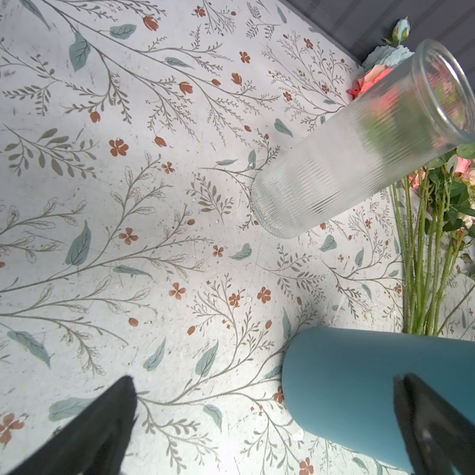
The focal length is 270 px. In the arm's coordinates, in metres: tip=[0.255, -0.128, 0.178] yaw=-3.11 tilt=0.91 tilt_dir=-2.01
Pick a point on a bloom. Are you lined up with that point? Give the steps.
Bloom: pixel (9, 424)
Spot straight below the gripper: (166, 357)
Gap right in the picture ≈ -0.094 m
Gap up in the picture ≈ -0.034 m
Picture right, in the arm's axes = (cos(yaw), sin(yaw)) = (cos(-3.11), sin(-3.11)) = (-1.000, -0.032)
Picture up, in the arm's axes = (-sin(yaw), cos(yaw)) = (0.032, -1.000)
Move = gap right × picture right + gap up × picture up = -0.094 × (-1.000, -0.032) + (-0.034) × (0.032, -1.000) = (0.093, 0.037) m
New position = tip + move = (0.255, -0.128) + (0.093, 0.037) = (0.348, -0.091) m
Length of the move = √(0.093² + 0.037²) = 0.100 m
Lined up (within 0.02 m)? 0.100 ≥ 0.02, so no
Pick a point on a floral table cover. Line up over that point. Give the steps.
Floral table cover: pixel (88, 126)
Spot straight below the gripper: (166, 357)
Gap right in the picture ≈ -0.088 m
Gap up in the picture ≈ 0.183 m
Picture right, in the arm's axes = (cos(yaw), sin(yaw)) = (cos(-3.11), sin(-3.11)) = (-1.000, -0.032)
Picture up, in the arm's axes = (-sin(yaw), cos(yaw)) = (0.032, -1.000)
Move = gap right × picture right + gap up × picture up = -0.088 × (-1.000, -0.032) + 0.183 × (0.032, -1.000) = (0.094, -0.180) m
New position = tip + move = (0.255, -0.128) + (0.094, -0.180) = (0.349, -0.308) m
Length of the move = √(0.094² + (-0.180)²) = 0.203 m
Lined up to begin with (within 0.02 m)? 0.203 ≥ 0.02, so no
